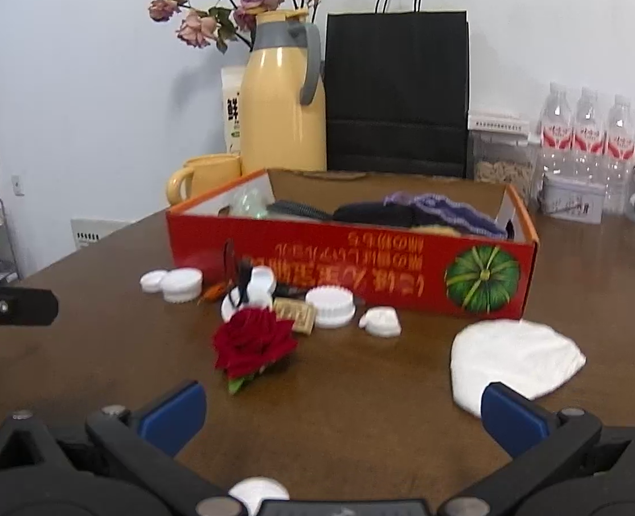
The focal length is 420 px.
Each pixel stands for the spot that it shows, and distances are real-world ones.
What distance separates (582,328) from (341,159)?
1.758ft

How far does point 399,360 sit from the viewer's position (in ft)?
0.93

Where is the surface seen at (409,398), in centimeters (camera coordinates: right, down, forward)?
(5.6, 8.6, 24.6)

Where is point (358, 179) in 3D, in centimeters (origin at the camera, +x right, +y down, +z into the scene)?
(5.3, -10.2, 54.6)

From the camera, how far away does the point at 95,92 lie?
107.2cm

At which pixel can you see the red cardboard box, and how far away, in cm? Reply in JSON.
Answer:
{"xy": [349, 266], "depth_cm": 34.4}

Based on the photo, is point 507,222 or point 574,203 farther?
point 574,203

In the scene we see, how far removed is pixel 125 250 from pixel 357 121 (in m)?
0.44

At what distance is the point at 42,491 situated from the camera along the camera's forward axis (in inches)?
1.97

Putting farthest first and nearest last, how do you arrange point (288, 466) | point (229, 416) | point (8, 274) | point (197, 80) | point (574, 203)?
point (8, 274) → point (197, 80) → point (574, 203) → point (229, 416) → point (288, 466)

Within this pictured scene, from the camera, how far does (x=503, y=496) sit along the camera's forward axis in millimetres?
54

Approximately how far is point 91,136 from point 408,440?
127.9 centimetres

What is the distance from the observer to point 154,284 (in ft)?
1.28

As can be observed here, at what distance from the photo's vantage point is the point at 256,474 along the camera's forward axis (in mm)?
195

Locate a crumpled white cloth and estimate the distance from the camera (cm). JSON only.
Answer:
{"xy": [514, 363], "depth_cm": 25.2}

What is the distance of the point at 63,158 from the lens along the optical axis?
3.998 feet

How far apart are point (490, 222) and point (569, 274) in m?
0.14

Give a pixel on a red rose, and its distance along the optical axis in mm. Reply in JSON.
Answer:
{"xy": [252, 340], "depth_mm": 262}

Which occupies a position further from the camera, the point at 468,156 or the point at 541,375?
the point at 468,156

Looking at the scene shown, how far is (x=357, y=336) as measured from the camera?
31.2cm
